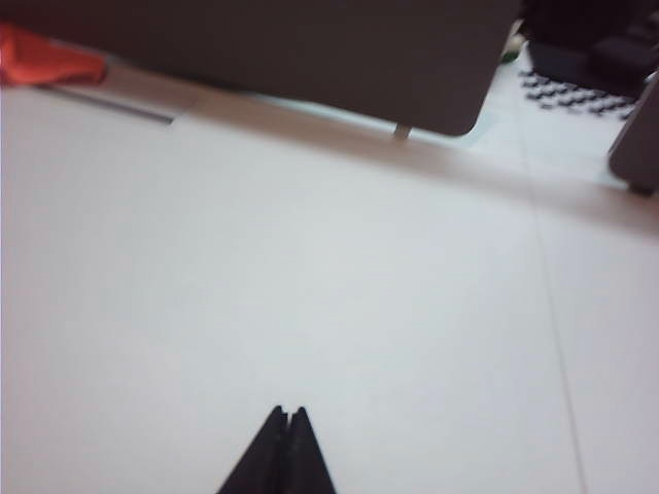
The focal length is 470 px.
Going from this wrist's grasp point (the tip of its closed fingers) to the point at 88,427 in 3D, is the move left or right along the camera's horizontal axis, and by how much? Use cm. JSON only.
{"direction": "left", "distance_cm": 16.9}

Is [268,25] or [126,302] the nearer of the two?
[126,302]

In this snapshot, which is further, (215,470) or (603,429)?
(603,429)

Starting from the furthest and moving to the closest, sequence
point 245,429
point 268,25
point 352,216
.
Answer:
point 268,25 → point 352,216 → point 245,429

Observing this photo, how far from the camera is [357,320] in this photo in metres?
0.46

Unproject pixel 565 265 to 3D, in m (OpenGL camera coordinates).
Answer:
(0.284, -0.024, -0.581)

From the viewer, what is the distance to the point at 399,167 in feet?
2.30

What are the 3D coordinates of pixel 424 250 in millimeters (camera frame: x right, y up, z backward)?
(107, -6, -559)

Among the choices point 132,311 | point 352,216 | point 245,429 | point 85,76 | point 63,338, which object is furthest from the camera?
point 85,76

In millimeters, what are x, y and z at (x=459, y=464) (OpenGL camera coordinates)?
(96, -169, -362)

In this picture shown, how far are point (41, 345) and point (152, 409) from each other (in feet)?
0.37

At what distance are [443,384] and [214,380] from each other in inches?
7.78

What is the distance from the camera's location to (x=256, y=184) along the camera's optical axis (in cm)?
61.0

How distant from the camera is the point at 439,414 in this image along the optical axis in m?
0.39

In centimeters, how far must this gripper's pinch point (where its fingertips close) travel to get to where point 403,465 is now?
29.5

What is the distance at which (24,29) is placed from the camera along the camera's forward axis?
0.73m

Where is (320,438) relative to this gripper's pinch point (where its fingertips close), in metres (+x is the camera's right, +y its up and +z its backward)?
(-0.002, -0.111, -0.264)

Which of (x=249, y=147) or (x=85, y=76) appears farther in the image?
(x=85, y=76)

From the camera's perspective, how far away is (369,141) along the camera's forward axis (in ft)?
2.46

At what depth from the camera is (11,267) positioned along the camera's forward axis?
1.448 ft

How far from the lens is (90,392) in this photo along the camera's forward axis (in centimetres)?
36.0

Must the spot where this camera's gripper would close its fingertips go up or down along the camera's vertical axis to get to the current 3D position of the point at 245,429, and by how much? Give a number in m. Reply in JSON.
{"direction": "down", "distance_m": 0.103}

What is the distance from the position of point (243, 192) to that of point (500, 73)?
2.583 feet

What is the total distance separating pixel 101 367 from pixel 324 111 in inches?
21.75

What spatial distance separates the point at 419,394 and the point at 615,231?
1.431 feet

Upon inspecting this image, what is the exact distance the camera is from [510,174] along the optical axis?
738 millimetres

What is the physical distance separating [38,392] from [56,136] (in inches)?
15.66
